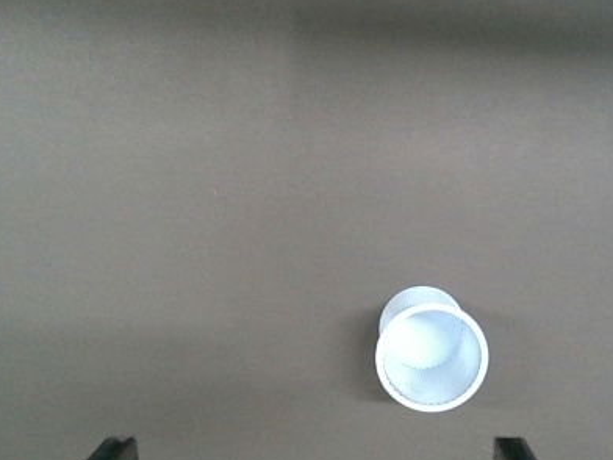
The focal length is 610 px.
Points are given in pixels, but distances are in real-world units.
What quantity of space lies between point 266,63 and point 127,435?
0.39 metres

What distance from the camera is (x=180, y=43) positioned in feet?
1.87

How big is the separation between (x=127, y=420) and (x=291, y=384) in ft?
0.55

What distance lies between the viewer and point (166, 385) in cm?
59.7

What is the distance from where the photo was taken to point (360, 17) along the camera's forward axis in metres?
0.56

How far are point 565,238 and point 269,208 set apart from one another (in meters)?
0.28

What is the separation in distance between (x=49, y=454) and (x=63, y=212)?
24.4 centimetres

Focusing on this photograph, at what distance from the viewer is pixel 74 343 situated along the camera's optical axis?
60.0 centimetres

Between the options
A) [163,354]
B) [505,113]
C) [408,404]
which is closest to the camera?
[408,404]

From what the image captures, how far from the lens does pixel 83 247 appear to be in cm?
59.2

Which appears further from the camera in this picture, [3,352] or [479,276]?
[3,352]

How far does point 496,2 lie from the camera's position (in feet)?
1.79

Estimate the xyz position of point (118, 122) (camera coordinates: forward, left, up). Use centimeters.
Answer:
(58.0, 17.5, 10.0)

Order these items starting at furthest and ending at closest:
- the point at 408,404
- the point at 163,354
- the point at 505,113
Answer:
the point at 163,354
the point at 505,113
the point at 408,404

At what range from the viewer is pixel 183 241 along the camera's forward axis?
585mm

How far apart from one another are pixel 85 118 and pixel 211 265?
0.594 feet

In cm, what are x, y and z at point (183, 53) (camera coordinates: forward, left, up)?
(57.0, 11.3, 16.2)

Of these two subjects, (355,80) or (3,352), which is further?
(3,352)

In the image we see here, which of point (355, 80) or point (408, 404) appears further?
point (355, 80)

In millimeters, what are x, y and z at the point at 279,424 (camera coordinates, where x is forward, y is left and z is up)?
(593, 26, -192)

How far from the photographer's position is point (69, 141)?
0.58m

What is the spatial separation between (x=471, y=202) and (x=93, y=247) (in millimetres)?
363

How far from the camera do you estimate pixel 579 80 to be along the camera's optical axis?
0.55 meters
